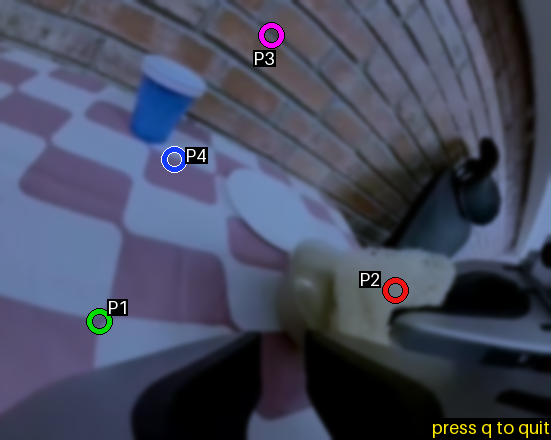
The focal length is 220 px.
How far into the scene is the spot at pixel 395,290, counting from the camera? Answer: ~10.6 centimeters.
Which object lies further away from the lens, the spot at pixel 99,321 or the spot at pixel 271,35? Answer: The spot at pixel 271,35.
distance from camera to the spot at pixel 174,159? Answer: ~25.0 centimeters.
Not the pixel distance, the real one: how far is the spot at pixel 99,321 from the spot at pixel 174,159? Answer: ~19.9 centimeters.
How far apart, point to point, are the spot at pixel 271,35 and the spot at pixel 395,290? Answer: ~37.3 centimeters.
